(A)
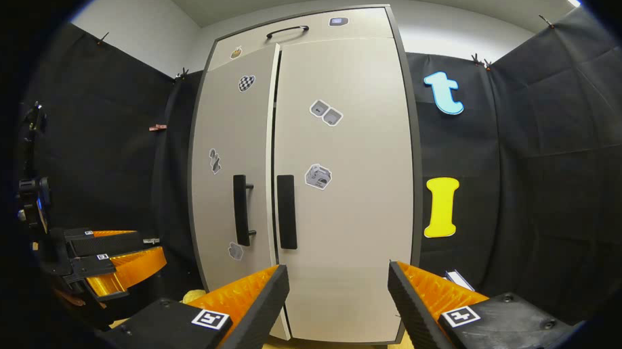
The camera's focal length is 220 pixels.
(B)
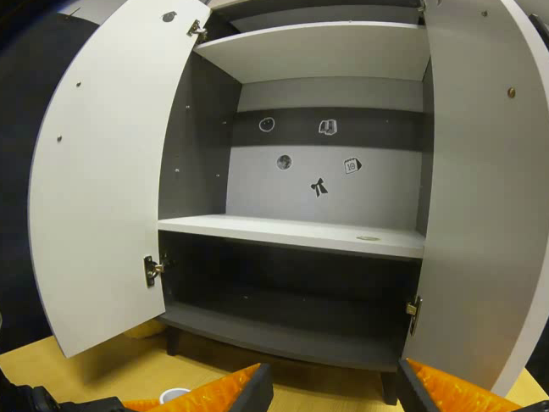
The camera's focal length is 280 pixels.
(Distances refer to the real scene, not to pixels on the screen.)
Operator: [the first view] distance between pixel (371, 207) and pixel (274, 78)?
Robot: Pixel (274, 78) lies at a distance from pixel (371, 207) of about 374 mm.
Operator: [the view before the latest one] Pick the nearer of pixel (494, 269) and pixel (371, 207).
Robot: Between pixel (494, 269) and pixel (371, 207), the one more in the foreground is pixel (371, 207).
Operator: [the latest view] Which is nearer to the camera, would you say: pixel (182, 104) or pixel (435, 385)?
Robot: In the comparison between pixel (182, 104) and pixel (435, 385), the closer to the camera is pixel (435, 385).
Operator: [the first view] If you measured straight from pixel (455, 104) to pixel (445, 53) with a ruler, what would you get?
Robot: Between pixel (455, 104) and pixel (445, 53), the distance is 509 mm.
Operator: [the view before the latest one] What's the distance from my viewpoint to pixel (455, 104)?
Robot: From the lens, pixel (455, 104) is about 865 mm away.
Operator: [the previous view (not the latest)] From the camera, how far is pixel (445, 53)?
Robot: Along the camera's viewing axis, pixel (445, 53) is 985 mm out.
